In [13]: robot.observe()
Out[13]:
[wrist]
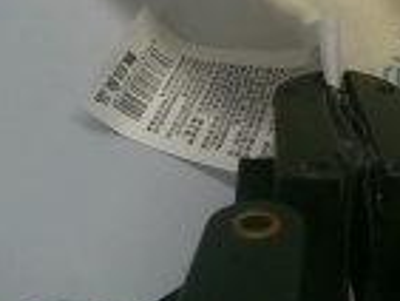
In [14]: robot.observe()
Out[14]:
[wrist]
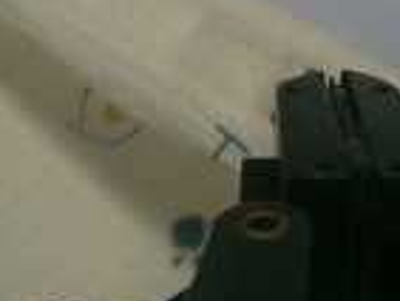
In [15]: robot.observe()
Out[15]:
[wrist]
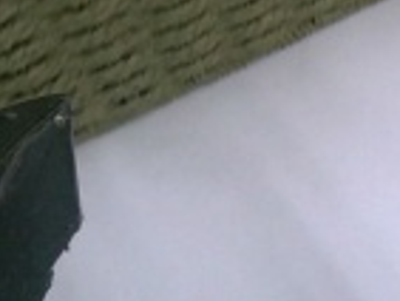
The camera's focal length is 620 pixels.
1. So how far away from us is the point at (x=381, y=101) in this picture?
22.8 cm
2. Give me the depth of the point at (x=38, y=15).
18.5 cm
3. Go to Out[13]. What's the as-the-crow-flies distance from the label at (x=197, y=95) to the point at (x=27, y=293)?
5.8 cm
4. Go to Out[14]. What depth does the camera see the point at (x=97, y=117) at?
20.1 cm
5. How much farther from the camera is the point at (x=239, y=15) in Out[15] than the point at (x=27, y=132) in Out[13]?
5.7 cm
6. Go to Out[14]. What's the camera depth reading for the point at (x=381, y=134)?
8.7 cm
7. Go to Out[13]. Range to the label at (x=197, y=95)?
14.9 cm
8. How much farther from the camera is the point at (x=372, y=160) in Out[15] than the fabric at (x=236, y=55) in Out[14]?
4.6 cm
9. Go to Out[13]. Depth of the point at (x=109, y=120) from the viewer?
15.4 cm
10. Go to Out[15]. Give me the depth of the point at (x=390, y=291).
19.7 cm
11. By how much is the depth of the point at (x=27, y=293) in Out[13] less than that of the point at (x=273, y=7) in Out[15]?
7.8 cm
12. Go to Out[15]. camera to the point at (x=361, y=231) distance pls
20.8 cm
